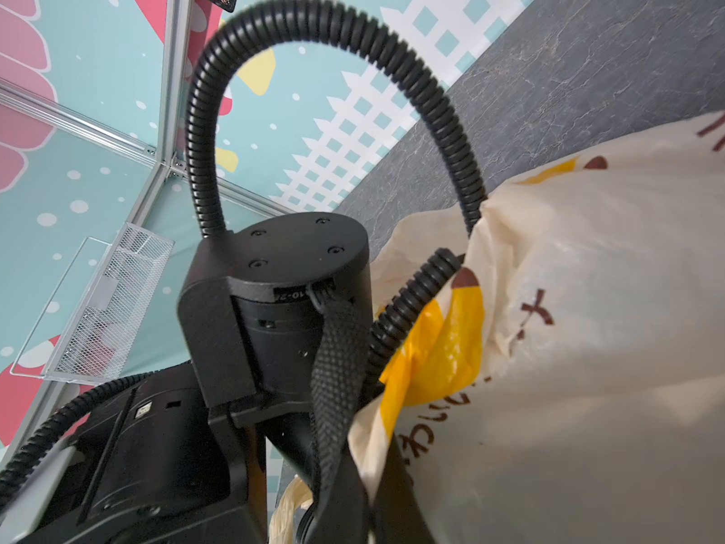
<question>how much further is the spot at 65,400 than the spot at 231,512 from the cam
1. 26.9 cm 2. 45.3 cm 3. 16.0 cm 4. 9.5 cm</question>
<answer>2</answer>
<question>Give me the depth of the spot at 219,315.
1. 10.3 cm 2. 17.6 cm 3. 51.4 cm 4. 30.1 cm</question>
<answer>1</answer>
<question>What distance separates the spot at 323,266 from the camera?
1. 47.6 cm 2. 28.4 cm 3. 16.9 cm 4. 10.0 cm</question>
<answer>4</answer>
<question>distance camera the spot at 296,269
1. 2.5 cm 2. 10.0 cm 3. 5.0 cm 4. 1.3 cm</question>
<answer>2</answer>
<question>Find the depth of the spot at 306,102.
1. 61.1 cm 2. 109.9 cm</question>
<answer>1</answer>
